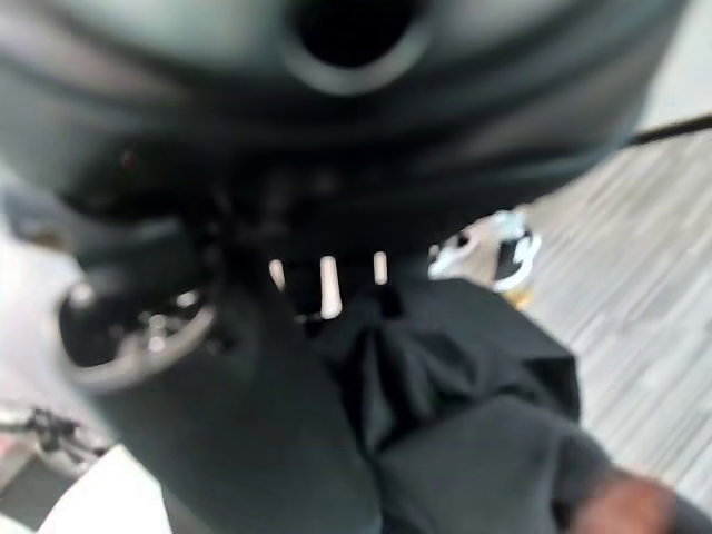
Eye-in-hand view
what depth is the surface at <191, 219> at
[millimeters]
60
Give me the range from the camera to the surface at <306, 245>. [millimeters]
77
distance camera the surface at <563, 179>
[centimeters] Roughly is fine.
6
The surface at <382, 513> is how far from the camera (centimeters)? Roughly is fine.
7
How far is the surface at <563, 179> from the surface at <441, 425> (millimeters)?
58
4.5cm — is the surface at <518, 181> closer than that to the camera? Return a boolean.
false
